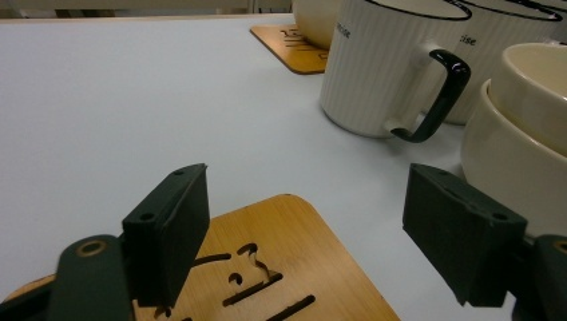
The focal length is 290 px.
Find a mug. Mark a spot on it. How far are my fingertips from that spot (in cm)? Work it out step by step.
Where the fingertips would meet: pixel (309, 177), depth ~ 11.2 cm
Mug: pixel (392, 36), depth ~ 18.1 cm
Forward = object depth - fingertip depth = 18.1 - 11.2 = 6.9 cm
Right of the fingertips ~ 5.9 cm
Down from the fingertips ~ -8.5 cm
Distance = sqrt(forward**2 + right**2 + down**2) = sqrt(6.9**2 + 5.9**2 + (-8.5)**2) = 12.4 cm
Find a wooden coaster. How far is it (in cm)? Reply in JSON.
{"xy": [301, 56], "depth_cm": 33.5}
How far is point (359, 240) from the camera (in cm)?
16.4
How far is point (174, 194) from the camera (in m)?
0.076
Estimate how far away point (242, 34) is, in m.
0.376
